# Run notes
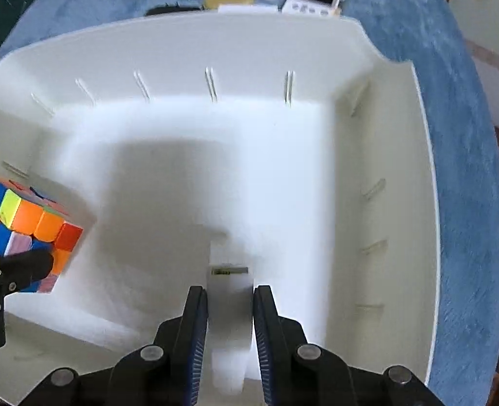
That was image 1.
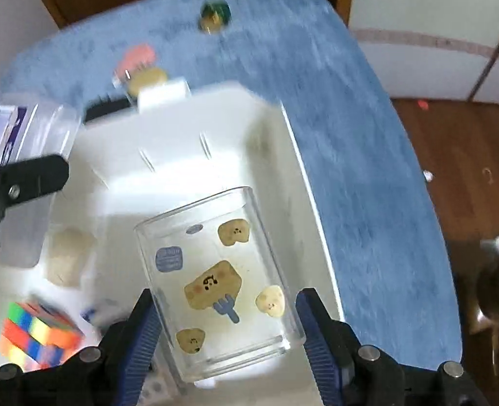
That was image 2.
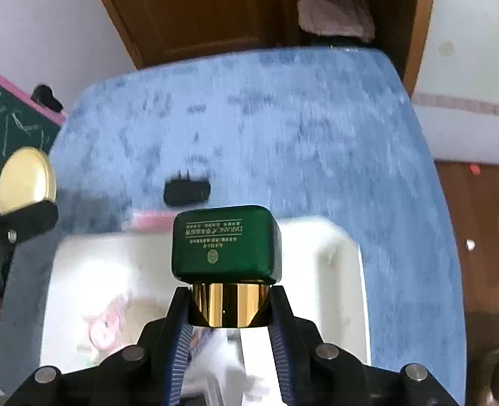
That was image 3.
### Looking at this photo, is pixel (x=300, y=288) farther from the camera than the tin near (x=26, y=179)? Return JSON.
{"value": true}

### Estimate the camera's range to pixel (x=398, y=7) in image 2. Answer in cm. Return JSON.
{"value_cm": 71.2}

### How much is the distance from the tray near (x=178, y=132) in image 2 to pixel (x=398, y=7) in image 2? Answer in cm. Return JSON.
{"value_cm": 90.0}

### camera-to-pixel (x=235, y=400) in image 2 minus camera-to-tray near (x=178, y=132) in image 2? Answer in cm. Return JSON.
{"value_cm": -5.4}

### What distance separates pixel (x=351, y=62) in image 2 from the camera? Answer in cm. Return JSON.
{"value_cm": 33.6}

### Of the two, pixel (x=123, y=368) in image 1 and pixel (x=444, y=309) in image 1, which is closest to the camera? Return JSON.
{"value": "pixel (x=123, y=368) in image 1"}

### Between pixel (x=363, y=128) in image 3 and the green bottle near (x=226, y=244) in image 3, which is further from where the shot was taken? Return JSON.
{"value": "pixel (x=363, y=128) in image 3"}

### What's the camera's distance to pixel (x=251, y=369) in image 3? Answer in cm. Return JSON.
{"value_cm": 24.6}

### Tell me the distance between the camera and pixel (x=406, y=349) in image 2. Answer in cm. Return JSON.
{"value_cm": 20.5}

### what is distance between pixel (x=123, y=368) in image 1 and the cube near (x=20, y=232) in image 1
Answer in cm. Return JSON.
{"value_cm": 11.8}

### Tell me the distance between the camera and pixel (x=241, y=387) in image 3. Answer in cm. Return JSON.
{"value_cm": 26.3}

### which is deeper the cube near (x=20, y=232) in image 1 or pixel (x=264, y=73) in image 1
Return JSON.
{"value": "pixel (x=264, y=73) in image 1"}

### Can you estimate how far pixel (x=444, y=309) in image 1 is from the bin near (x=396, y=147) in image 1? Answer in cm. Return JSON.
{"value_cm": 12.3}

